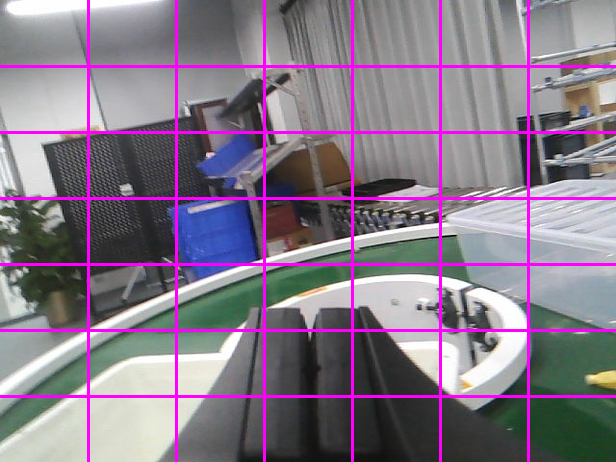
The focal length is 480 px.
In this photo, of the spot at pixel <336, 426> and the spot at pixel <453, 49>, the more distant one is the spot at pixel <453, 49>.
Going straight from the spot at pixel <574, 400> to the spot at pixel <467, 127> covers 235 centimeters.
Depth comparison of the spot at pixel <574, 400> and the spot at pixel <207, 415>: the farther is the spot at pixel <574, 400>.
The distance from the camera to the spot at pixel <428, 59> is 299 centimeters.
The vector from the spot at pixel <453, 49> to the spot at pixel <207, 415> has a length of 299 centimeters.
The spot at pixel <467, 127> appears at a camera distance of 282 centimeters.
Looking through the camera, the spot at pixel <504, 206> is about 116 centimeters away.
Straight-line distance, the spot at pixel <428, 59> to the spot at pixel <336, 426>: 317 centimeters.
